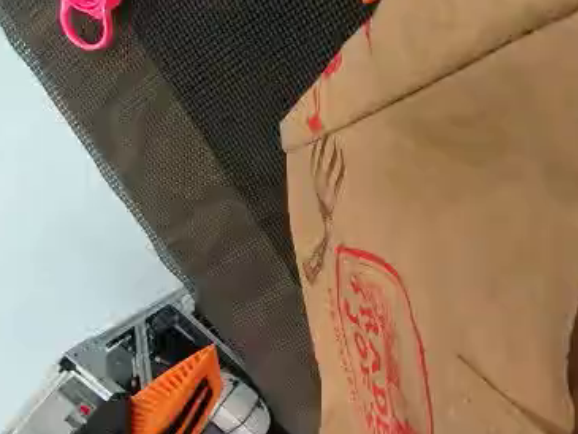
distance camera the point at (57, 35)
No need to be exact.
I'd say 44 centimetres.

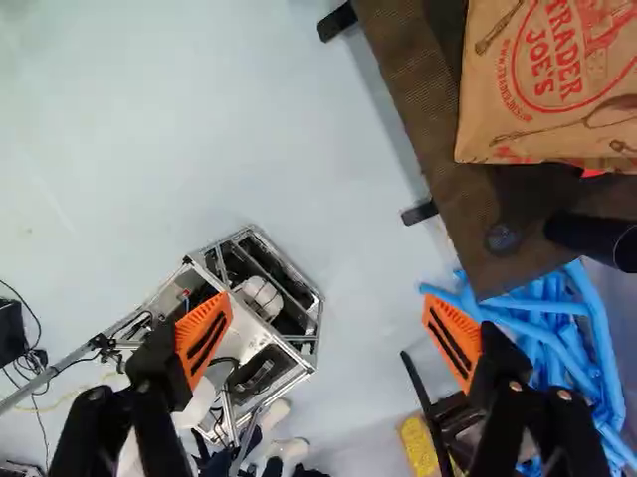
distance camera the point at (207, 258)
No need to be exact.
I'd say 74 centimetres.

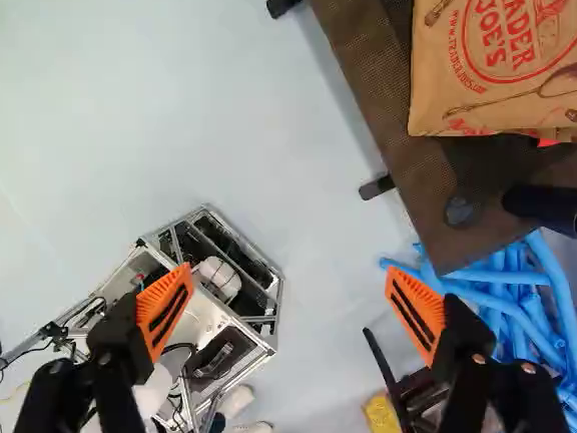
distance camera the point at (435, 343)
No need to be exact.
I'd say 12 centimetres.

